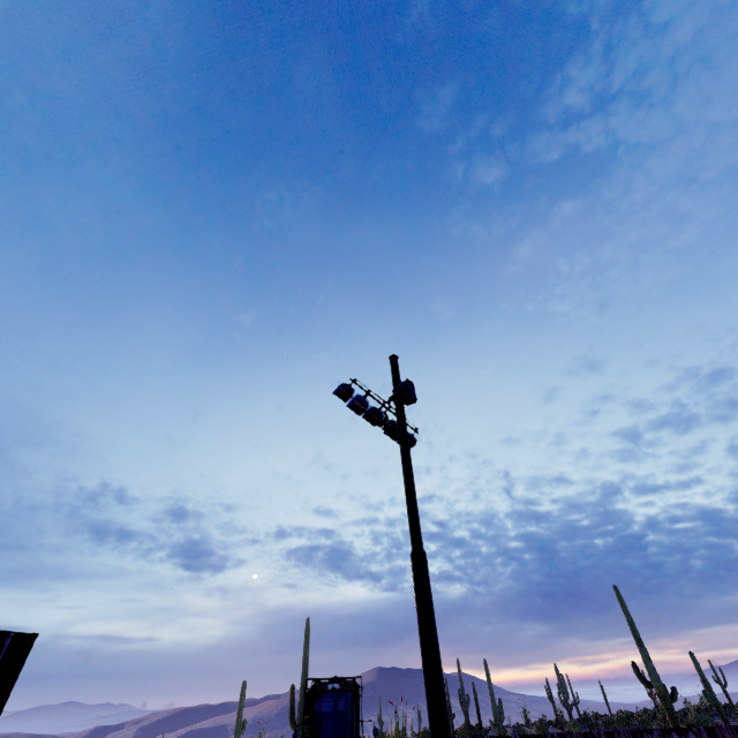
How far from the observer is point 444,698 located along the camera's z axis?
19.8 ft

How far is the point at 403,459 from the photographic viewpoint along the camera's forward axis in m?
9.02

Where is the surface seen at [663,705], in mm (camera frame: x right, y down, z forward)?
(19262, 21976, 24125)

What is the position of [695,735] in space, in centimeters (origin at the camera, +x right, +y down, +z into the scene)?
(1401, 1569, 1581)

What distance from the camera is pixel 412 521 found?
798 cm

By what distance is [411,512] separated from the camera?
8.11 metres

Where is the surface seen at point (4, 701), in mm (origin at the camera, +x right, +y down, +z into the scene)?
(-8206, 7480, 8297)

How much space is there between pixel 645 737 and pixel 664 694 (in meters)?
12.3

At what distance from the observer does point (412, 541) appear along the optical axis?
773cm

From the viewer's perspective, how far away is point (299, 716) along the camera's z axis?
26984mm

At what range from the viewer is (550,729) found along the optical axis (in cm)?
6888

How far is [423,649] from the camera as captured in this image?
646 cm

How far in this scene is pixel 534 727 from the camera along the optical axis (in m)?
58.6

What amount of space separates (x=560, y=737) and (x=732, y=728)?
6939 mm
